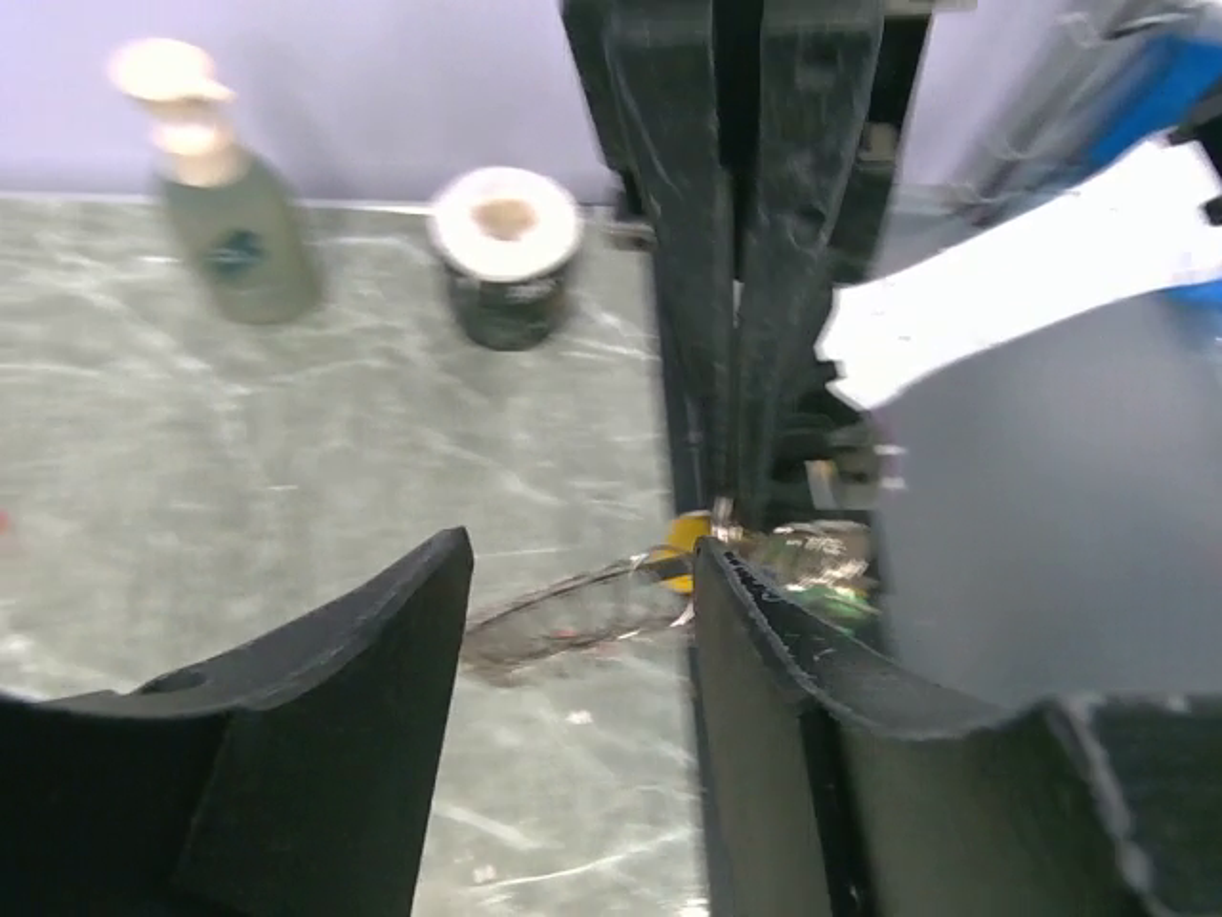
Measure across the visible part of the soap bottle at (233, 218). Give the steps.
Real size ~ 20.4 cm
Edges: (155, 39), (278, 321)
Size in the image = sqrt((278 - 155)**2 + (321 - 39)**2) = 308 px
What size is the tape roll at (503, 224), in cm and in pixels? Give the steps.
Real size ~ 13.3 cm
Edges: (505, 169), (505, 350)
Size in the image = 350 - 169 = 181 px
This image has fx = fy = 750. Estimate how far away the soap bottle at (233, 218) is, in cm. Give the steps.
Depth = focal length * real size / size in the image = 750 * 20.4 / 308 = 49.7 cm
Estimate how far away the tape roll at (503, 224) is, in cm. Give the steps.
Depth = focal length * real size / size in the image = 750 * 13.3 / 181 = 55.1 cm
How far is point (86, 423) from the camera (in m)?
0.535
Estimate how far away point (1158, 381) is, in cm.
66.6
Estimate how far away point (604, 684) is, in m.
0.501
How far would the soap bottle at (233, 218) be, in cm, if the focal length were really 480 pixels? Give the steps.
Depth = focal length * real size / size in the image = 480 * 20.4 / 308 = 31.8 cm
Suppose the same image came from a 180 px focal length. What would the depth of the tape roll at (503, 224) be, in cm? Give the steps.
Depth = focal length * real size / size in the image = 180 * 13.3 / 181 = 13.2 cm
